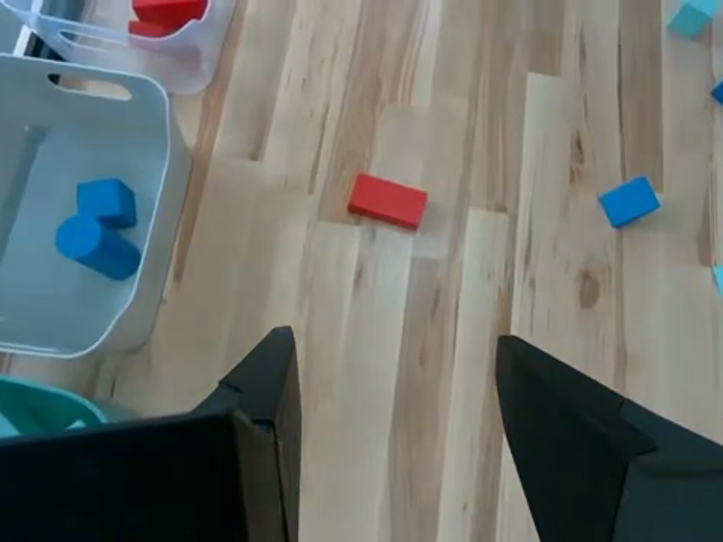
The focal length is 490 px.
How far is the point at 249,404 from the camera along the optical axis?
0.218ft

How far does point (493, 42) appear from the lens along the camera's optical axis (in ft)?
1.485

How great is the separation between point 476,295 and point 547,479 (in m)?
0.323

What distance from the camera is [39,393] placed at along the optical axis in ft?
1.147

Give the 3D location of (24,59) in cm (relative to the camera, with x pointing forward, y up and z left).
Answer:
(34.8, 14.5, 23.0)

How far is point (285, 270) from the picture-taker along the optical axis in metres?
0.395

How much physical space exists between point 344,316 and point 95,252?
0.585 feet

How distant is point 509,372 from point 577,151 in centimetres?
39.5

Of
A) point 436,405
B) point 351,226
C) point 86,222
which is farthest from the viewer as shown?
point 351,226

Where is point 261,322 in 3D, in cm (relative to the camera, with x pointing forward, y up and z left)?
(38.5, -4.0, 7.7)

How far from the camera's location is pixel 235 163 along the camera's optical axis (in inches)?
16.42

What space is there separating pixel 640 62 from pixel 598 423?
1.665ft

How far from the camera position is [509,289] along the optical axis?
0.395m

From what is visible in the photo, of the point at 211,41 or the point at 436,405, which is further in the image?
the point at 211,41

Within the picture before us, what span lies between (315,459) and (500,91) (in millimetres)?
354

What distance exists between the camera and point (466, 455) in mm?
363

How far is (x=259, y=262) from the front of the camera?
0.397 metres

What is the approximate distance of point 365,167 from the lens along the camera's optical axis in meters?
0.419

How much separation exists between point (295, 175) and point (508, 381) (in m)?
0.347

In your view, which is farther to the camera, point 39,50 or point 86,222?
point 39,50

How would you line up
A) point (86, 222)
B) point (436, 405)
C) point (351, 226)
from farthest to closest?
point (351, 226) → point (436, 405) → point (86, 222)

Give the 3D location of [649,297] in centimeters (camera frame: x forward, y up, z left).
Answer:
(39.7, -2.2, -24.5)
